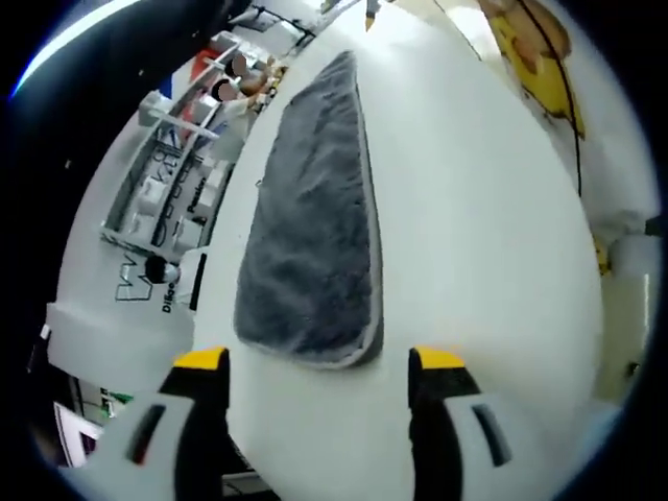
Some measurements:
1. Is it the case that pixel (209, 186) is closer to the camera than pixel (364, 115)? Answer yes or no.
No.
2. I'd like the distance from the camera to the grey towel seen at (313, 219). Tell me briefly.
280 millimeters, roughly.
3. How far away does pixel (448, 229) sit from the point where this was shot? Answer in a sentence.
I'd estimate 152 millimeters.
